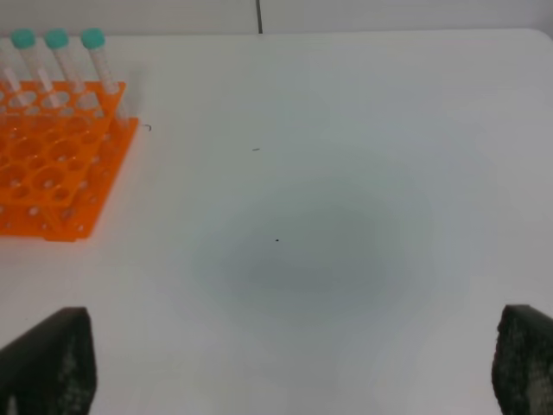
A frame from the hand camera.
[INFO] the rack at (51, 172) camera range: 478 millimeters
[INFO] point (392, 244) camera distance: 469 millimeters
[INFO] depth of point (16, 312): 440 millimeters
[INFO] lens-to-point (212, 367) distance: 398 millimeters
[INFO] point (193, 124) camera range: 599 millimeters
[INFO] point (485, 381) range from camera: 380 millimeters
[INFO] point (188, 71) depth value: 675 millimeters
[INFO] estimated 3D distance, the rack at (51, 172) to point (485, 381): 401 millimeters
